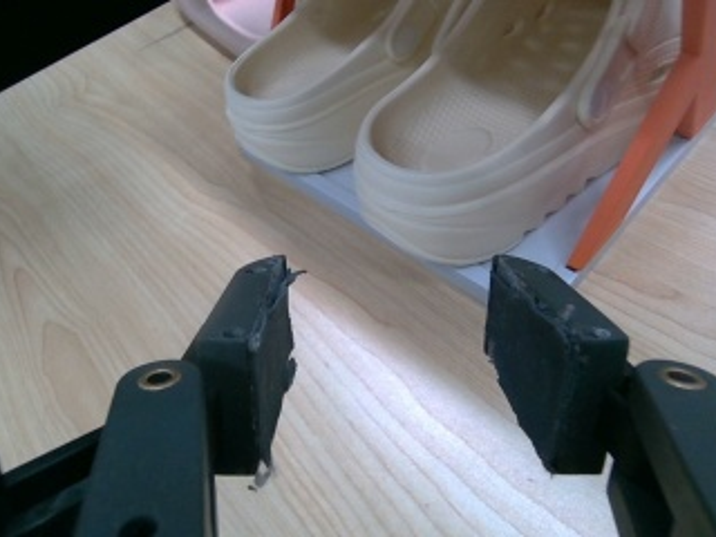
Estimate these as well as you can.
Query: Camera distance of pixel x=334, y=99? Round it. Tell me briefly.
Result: Roughly 0.26 m from the viewpoint.
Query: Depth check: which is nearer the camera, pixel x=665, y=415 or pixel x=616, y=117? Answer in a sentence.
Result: Pretty sure it's pixel x=665, y=415.
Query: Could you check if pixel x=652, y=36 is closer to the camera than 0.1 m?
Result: no
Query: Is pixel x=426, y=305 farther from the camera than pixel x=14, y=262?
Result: no
